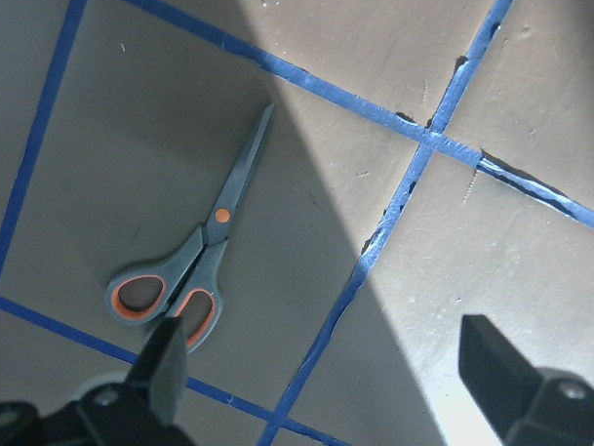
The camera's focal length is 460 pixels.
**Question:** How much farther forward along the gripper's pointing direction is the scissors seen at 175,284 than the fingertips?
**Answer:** ~15.5 centimetres.

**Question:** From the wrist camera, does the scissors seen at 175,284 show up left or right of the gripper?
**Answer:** Left.

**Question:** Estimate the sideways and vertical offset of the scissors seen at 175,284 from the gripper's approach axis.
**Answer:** Left 9.6 centimetres, down 4.7 centimetres.

